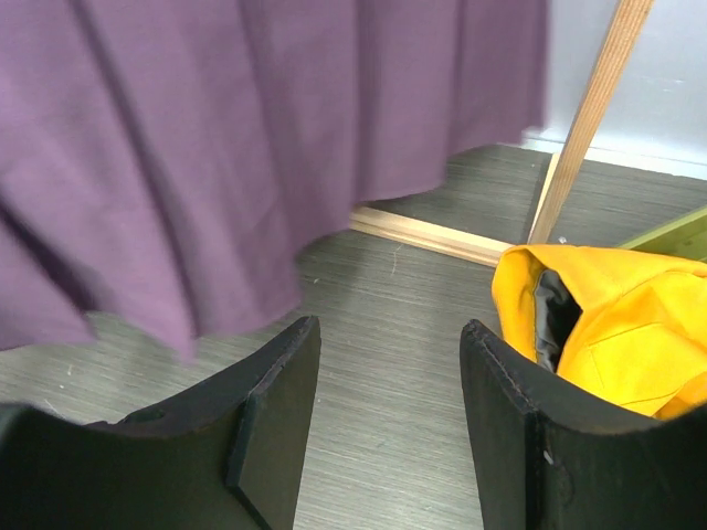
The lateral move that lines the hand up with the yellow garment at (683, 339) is 18 centimeters to the right.
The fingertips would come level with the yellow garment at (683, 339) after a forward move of 7 centimeters.
